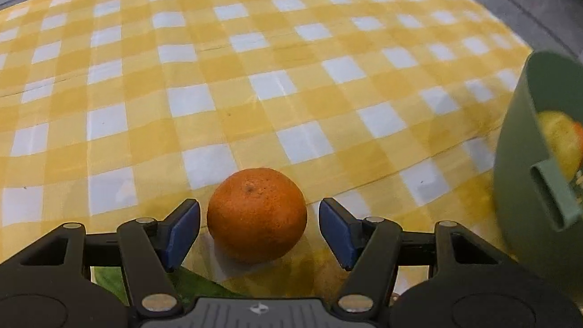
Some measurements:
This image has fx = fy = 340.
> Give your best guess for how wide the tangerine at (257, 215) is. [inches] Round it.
Maybe 2 inches.
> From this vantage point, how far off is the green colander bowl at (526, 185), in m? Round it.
I'd say 0.13 meters.
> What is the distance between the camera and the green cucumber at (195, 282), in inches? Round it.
Depth: 5 inches.
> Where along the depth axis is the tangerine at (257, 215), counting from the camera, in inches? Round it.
5 inches or so.
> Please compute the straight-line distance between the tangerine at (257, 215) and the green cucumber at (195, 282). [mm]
~39 millimeters
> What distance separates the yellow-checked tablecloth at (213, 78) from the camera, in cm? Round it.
24 centimeters.
